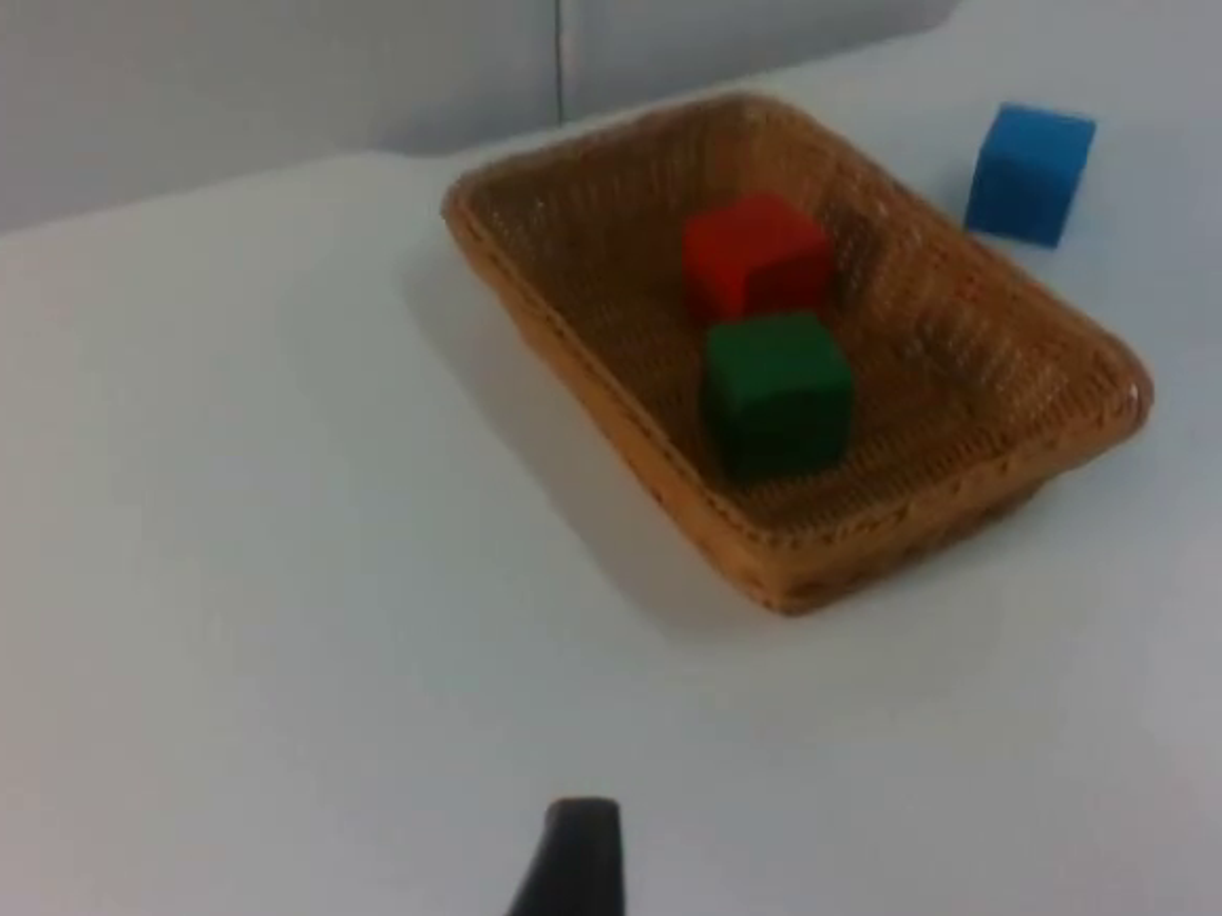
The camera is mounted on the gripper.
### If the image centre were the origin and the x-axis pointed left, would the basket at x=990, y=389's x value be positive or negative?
negative

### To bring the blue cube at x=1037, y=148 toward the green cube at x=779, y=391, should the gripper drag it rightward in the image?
no

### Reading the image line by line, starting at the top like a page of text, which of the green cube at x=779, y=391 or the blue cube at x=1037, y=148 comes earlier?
the blue cube

